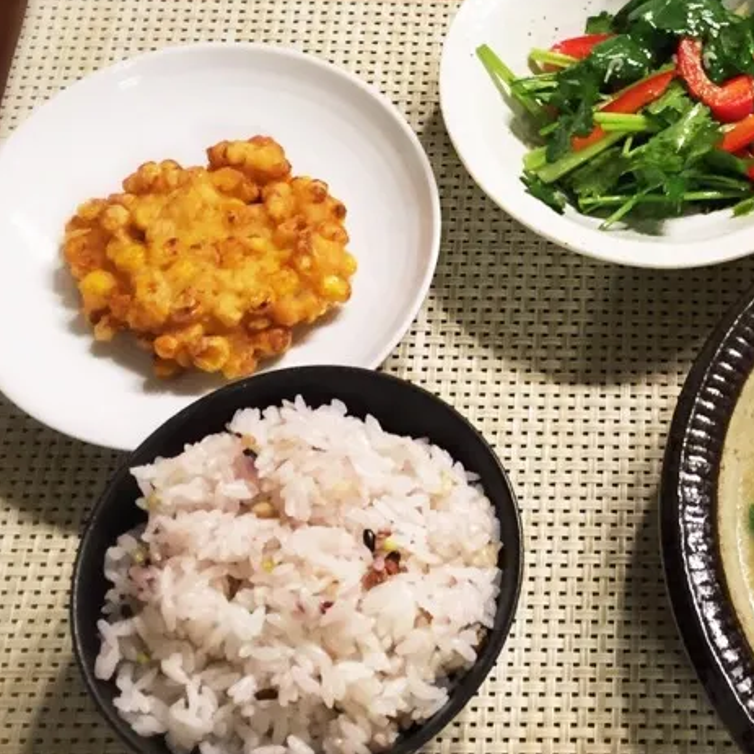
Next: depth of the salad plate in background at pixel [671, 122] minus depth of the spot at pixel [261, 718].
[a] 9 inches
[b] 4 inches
b
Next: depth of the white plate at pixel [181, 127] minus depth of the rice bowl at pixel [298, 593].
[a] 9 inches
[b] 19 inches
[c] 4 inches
c
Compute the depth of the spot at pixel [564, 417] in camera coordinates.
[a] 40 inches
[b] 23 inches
b
